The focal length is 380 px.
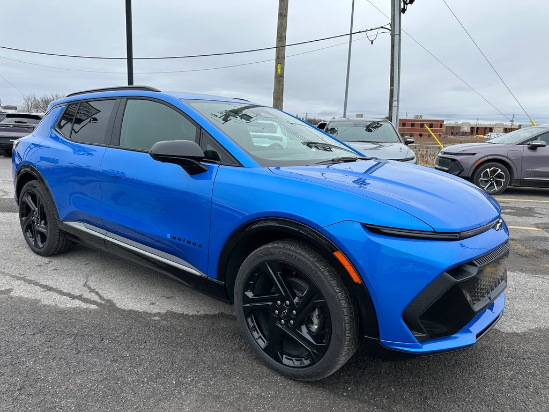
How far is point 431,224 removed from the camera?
176 centimetres

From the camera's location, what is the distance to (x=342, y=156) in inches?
116

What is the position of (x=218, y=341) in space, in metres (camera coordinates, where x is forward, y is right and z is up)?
(2.49, -0.36, -0.88)

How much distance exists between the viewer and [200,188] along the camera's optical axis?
2369 millimetres

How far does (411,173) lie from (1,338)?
2.85m

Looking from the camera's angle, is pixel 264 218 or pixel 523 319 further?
pixel 523 319

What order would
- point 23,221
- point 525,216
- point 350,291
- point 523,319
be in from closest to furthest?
1. point 350,291
2. point 523,319
3. point 23,221
4. point 525,216

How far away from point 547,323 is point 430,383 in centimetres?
135

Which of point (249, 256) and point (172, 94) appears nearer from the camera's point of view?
point (249, 256)

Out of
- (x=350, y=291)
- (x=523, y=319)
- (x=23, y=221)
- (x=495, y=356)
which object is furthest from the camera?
(x=23, y=221)

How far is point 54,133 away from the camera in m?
3.73

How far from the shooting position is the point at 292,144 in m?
2.91

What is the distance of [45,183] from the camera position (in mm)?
3619

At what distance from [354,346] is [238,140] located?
1.44 meters

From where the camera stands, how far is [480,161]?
8.31 m

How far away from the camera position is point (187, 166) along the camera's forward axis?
2.38m

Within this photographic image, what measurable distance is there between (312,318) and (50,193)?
2898mm

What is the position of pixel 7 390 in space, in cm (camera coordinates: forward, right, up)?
(197, -137, -95)

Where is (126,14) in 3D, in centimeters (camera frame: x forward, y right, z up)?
(1170, -453, 586)

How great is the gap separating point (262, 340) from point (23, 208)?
131 inches

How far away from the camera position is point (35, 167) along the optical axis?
3.71 meters

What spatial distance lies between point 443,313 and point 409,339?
198 millimetres

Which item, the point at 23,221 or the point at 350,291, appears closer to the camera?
the point at 350,291
